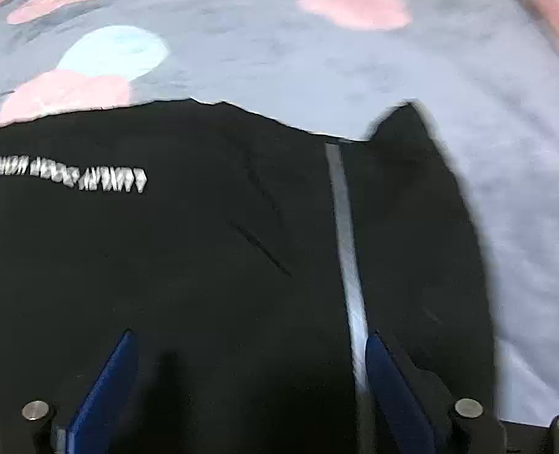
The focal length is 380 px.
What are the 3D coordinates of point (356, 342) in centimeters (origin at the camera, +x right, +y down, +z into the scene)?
(3.0, 4.5, 13.8)

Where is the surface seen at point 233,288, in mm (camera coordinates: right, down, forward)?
(-18, 25, 149)

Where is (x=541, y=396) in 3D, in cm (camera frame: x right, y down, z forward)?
(16.9, 10.6, 17.7)

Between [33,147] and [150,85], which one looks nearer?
[33,147]

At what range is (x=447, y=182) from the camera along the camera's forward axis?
0.170m

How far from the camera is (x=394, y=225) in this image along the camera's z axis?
0.550 feet

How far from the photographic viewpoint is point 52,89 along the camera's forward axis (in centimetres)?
34.9

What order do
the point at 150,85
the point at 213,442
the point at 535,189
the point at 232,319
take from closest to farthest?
1. the point at 213,442
2. the point at 232,319
3. the point at 535,189
4. the point at 150,85

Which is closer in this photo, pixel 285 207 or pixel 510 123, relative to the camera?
pixel 285 207

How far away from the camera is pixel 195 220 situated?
0.157 m

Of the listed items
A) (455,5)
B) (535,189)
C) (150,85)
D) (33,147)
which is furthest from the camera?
(455,5)

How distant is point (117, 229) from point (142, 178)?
0.027 meters

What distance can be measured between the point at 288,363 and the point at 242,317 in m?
0.026

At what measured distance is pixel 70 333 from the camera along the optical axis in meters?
0.127

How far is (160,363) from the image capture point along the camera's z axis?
0.129 metres

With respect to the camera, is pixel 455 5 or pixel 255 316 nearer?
pixel 255 316

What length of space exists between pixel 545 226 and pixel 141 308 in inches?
11.09

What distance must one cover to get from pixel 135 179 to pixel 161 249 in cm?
3.7

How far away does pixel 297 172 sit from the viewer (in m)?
0.195

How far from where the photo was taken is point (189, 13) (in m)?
0.420

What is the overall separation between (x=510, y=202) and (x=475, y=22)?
12.85 inches

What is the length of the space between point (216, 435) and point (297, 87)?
29.4 centimetres

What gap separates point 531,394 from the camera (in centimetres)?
17.9
